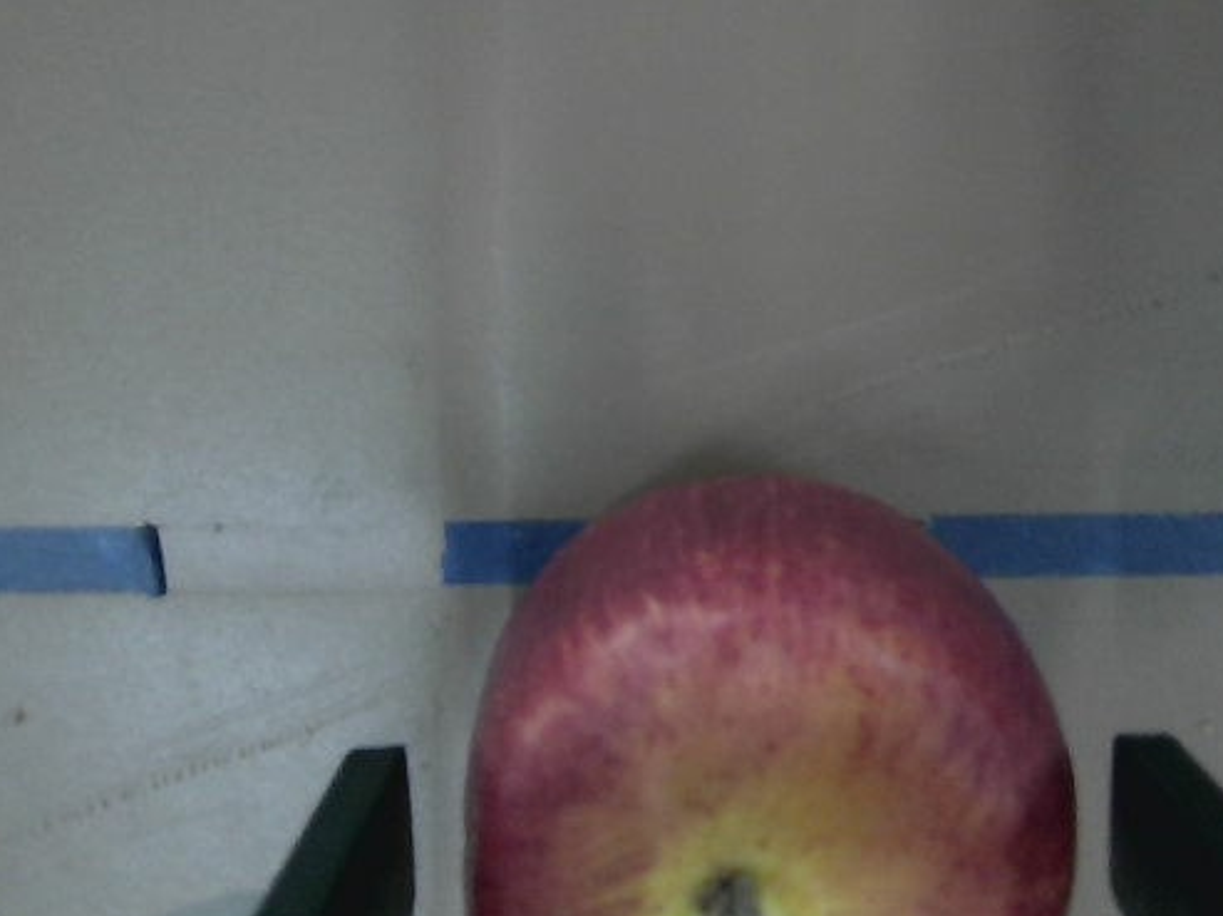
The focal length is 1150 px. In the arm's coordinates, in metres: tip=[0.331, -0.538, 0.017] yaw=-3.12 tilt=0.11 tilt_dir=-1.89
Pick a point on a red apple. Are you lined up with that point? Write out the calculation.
Red apple: at (767, 726)
Going straight down, the gripper lands at: (752, 765)
Gap right in the image ≈ -0.003 m
Gap up in the image ≈ 0.020 m
Image right, in the arm's axes = (cos(yaw), sin(yaw)) = (cos(-3.12), sin(-3.12)) = (-1.000, -0.022)
Image up, in the arm's axes = (-sin(yaw), cos(yaw)) = (0.022, -1.000)
Move = gap right * image right + gap up * image up = -0.003 * (-1.000, -0.022) + 0.020 * (0.022, -1.000) = (0.003, -0.020) m
New position = tip + move = (0.331, -0.538) + (0.003, -0.020) = (0.334, -0.558) m
Length of the move = sqrt(0.003^2 + (-0.020)^2) = 0.02022 m
Lined up (within 0.02 m)? 0.02022 >= 0.02, so no
